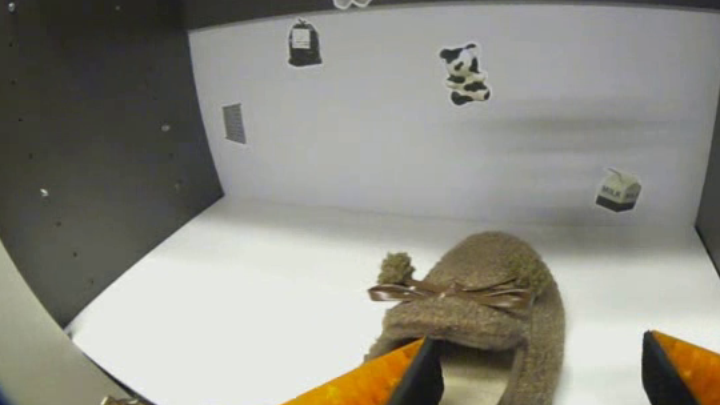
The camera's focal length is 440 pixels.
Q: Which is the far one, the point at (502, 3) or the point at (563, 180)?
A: The point at (563, 180).
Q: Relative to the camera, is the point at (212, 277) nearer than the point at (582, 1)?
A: No.
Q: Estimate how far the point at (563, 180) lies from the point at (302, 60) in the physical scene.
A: 274 millimetres.
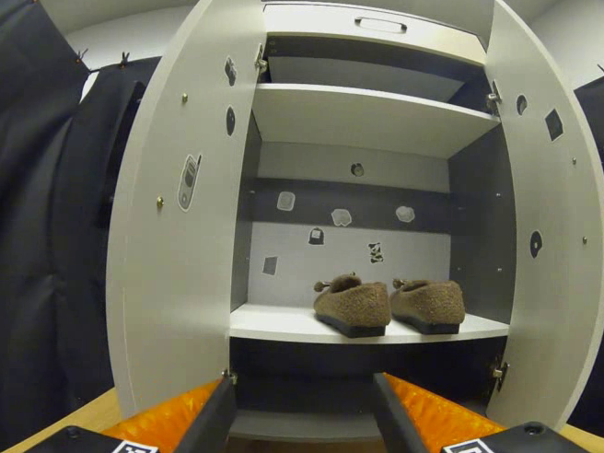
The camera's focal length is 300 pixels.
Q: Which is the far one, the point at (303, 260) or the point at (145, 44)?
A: The point at (145, 44).
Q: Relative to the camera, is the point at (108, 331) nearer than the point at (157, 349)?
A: Yes.
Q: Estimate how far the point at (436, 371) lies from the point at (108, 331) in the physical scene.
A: 728 millimetres.
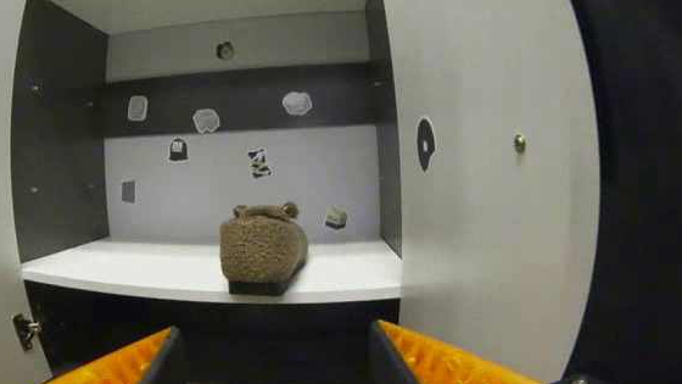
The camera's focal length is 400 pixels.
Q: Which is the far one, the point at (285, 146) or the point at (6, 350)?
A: The point at (285, 146).
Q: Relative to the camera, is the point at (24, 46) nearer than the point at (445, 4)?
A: No.
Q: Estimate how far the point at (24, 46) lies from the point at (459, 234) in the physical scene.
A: 602 millimetres.
